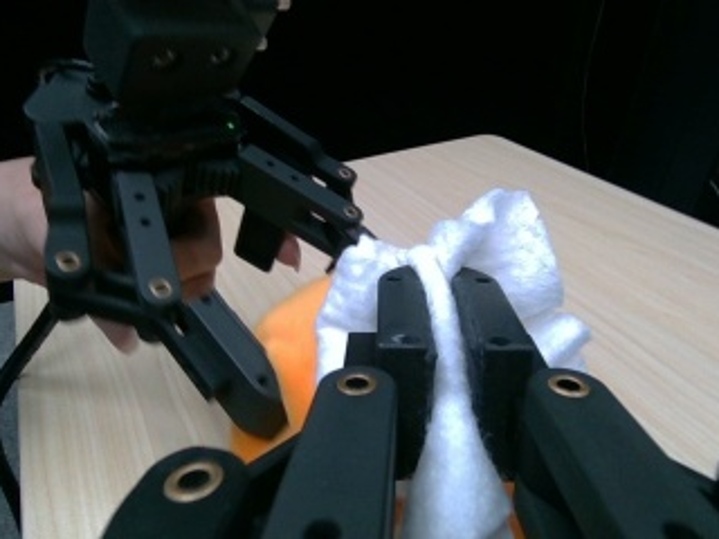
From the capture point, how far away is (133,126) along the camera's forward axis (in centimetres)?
16.4

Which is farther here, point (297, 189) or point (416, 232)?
point (416, 232)

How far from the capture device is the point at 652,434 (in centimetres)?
27.3

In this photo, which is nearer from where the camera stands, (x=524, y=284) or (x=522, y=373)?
(x=522, y=373)

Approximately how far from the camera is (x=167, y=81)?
0.546 ft

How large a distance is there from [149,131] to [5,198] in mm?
87

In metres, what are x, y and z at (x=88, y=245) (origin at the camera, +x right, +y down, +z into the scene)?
(-0.071, -0.006, 0.132)

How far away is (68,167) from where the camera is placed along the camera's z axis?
0.468 ft

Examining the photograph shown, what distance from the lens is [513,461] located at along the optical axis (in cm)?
7.2

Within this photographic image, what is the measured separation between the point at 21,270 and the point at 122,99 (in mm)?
121

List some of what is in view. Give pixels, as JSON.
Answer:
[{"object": "light white wipe", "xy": [504, 270]}]

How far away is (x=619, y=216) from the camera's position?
49.8 cm

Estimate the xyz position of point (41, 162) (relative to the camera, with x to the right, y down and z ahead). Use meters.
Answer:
(-0.091, -0.031, 0.144)

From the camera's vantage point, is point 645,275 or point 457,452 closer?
point 457,452

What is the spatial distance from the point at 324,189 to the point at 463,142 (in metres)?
0.55

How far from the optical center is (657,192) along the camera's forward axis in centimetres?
159.9

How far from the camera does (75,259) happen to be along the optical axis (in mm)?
129

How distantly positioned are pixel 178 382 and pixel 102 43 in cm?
21.3
